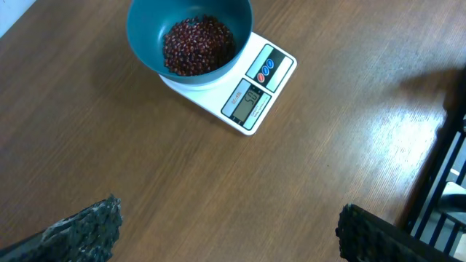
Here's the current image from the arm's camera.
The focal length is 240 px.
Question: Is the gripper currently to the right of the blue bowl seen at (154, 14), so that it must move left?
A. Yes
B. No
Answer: A

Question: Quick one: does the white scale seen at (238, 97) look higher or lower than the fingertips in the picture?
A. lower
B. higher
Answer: B

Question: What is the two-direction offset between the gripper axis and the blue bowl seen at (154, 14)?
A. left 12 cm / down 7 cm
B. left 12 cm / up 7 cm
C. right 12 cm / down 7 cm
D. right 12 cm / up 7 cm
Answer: B

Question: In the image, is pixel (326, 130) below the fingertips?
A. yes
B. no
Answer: B

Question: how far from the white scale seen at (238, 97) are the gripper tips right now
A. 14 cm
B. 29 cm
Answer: B

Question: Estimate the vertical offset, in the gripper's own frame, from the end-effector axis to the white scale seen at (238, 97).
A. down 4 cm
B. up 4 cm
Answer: A

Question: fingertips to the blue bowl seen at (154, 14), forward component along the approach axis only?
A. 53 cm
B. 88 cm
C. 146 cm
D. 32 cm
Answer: D

